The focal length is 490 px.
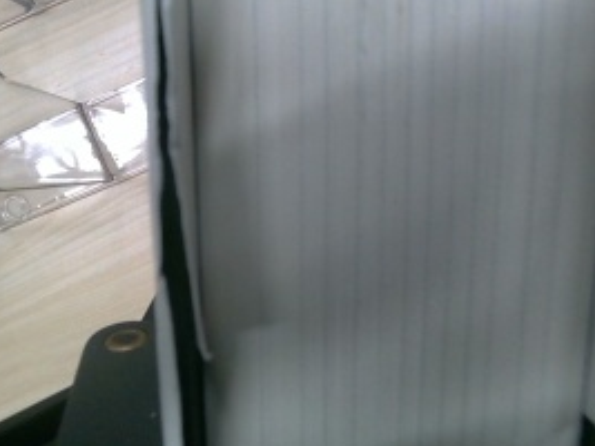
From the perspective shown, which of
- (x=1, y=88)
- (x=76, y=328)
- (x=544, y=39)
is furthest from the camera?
(x=76, y=328)

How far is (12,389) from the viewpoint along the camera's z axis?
28.3cm

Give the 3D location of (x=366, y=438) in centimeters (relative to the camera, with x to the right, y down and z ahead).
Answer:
(0.9, 2.7, 6.1)

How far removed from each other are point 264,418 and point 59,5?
0.271 m

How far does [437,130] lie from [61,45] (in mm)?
263

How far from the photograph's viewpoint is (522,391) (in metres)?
0.061

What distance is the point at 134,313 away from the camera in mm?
282

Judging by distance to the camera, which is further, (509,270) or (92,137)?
(92,137)

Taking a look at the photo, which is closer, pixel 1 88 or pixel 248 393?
pixel 248 393

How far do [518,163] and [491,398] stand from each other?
29mm

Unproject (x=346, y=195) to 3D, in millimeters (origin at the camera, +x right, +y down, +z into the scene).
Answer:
(6, -3, 56)

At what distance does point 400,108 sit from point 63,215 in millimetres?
261

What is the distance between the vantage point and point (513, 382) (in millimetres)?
61

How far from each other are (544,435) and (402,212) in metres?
0.035

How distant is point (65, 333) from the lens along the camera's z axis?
28.1 cm

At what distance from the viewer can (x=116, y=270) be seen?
278mm

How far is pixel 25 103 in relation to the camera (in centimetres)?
26.2

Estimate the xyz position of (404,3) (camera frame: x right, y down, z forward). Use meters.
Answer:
(0.012, -0.024, 0.054)

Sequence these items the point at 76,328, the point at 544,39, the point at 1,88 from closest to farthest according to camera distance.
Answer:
1. the point at 544,39
2. the point at 1,88
3. the point at 76,328

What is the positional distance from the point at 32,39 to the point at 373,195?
27.0cm

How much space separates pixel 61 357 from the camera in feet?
0.926

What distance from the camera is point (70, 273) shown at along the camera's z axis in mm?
276

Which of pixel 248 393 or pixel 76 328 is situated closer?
pixel 248 393
